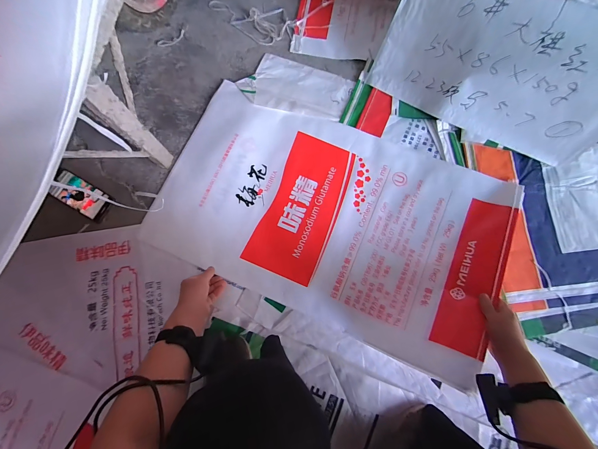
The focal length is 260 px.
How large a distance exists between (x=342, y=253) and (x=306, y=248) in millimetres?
94

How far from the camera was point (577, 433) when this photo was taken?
359mm

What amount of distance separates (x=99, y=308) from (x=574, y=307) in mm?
1150

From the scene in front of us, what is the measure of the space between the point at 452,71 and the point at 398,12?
20.5 cm

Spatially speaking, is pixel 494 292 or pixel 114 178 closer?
pixel 494 292

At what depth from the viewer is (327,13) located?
81.2 centimetres

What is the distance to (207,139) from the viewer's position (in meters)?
0.717

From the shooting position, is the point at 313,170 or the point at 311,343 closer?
the point at 311,343

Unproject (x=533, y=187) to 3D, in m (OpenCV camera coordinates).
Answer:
(0.612, -0.095, 0.683)

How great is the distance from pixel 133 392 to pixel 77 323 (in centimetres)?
43.5

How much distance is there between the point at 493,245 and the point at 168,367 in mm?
719

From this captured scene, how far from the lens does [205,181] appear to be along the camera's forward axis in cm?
68.9

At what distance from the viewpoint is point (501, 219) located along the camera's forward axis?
2.093ft

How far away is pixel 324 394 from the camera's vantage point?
2.028 feet

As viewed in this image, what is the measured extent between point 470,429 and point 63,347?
97.5 centimetres

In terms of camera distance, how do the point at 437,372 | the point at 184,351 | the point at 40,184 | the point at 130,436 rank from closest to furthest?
the point at 40,184 → the point at 130,436 → the point at 184,351 → the point at 437,372

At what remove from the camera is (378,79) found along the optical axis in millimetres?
743

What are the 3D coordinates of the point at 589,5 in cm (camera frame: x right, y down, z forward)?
(58.5, -44.0, 52.9)

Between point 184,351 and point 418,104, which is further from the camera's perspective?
point 418,104

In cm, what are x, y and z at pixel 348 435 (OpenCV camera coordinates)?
(11.5, 48.8, 60.7)

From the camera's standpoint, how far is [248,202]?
0.692 meters

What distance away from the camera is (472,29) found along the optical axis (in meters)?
0.600

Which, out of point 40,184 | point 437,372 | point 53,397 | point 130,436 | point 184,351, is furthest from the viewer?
point 53,397
